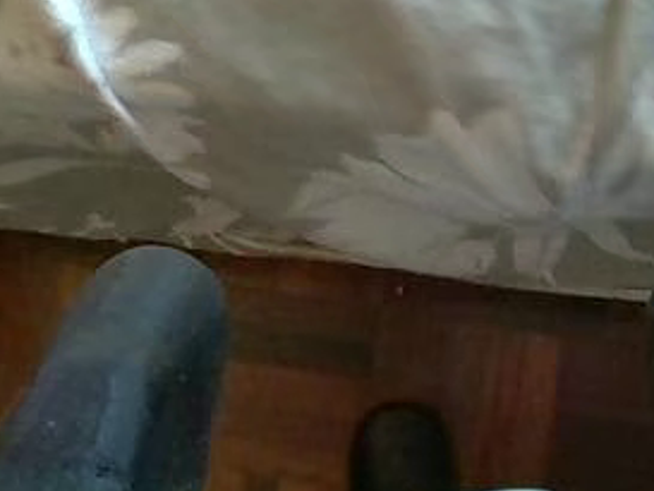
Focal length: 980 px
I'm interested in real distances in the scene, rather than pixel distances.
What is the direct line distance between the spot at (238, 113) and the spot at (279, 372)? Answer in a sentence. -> The distance separating the spot at (238, 113) and the spot at (279, 372) is roughly 15 in.
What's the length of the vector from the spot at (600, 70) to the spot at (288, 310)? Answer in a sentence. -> The straight-line distance between the spot at (600, 70) and the spot at (288, 310) is 17 in.
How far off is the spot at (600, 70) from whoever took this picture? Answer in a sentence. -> The camera is separated from the spot at (600, 70) by 10 in.
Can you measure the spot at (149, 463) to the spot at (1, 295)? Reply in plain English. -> Straight-line distance, the spot at (149, 463) to the spot at (1, 295): 25 in.
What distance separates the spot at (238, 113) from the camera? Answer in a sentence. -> Seen from the camera, the spot at (238, 113) lies at a depth of 11 in.
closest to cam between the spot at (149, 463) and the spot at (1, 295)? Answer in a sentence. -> Measured from the camera, the closer of the spot at (149, 463) and the spot at (1, 295) is the spot at (149, 463).
